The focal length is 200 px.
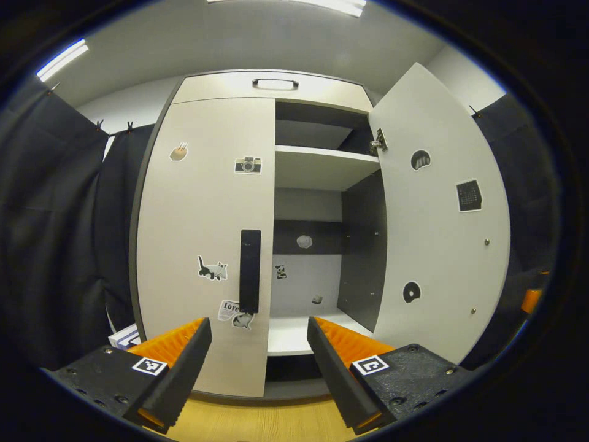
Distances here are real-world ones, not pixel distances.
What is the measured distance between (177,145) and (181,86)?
24.2 centimetres

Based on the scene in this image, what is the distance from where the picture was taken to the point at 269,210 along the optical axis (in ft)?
1.029

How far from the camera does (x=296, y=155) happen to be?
358mm

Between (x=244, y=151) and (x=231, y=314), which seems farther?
(x=244, y=151)

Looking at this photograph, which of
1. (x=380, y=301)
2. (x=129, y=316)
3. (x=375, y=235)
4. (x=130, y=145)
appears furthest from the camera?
(x=130, y=145)

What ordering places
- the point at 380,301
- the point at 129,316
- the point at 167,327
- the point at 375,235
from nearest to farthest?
the point at 167,327 < the point at 380,301 < the point at 375,235 < the point at 129,316

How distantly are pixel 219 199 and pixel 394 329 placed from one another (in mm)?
436

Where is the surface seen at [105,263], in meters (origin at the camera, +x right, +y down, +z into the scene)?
(-0.898, 0.235, 0.595)

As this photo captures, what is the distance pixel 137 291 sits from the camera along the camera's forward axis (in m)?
0.251

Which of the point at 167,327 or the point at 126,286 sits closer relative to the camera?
the point at 167,327

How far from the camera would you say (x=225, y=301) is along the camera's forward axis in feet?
0.930

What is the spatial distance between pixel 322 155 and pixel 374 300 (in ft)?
1.239

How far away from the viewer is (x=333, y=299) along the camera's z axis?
66.2cm

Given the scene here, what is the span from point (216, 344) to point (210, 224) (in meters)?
0.251

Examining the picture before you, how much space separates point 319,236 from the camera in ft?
2.275

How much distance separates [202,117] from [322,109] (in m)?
0.275

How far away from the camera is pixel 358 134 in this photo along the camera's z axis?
473 mm

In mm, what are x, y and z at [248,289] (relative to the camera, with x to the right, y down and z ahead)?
(-65, 114, 264)

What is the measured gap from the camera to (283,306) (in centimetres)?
65.4

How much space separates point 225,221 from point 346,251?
1.376 feet

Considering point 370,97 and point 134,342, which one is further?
point 370,97

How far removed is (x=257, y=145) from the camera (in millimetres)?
328

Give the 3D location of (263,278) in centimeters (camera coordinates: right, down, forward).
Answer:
(-4.7, 10.4, 29.7)
